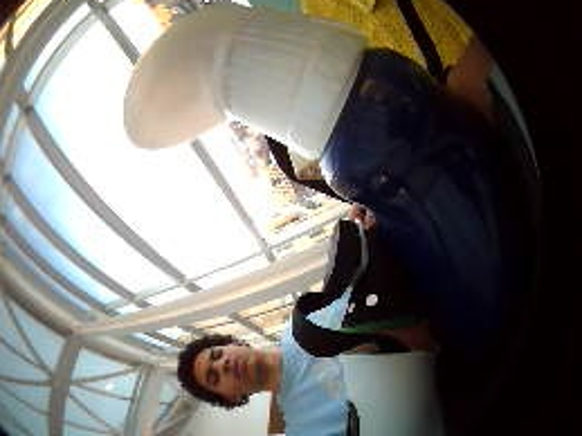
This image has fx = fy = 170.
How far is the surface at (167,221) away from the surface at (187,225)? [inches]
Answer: Approximately 8.7 inches.
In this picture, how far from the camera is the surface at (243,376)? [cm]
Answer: It's about 34.1 centimetres away.
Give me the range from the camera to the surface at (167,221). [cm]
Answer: Somewhere near 147.1 centimetres.
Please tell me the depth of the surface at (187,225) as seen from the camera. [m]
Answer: Around 1.587 metres.
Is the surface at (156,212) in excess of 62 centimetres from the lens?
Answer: yes
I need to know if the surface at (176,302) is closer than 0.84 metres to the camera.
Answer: no
